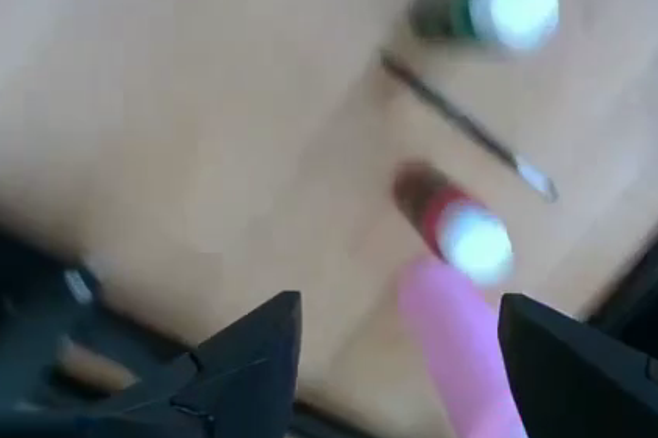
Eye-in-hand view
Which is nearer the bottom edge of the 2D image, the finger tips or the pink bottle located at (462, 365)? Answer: The pink bottle located at (462, 365).
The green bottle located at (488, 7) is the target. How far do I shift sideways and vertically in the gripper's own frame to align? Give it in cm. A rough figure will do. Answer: Right 4 centimetres, up 7 centimetres.
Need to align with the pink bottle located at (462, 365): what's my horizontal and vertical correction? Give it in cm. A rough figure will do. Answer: Right 4 centimetres, down 9 centimetres.
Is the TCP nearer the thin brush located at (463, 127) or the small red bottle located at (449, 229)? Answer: The small red bottle.
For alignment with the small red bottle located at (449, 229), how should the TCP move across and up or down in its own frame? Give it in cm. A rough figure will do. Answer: Right 3 centimetres, down 2 centimetres.
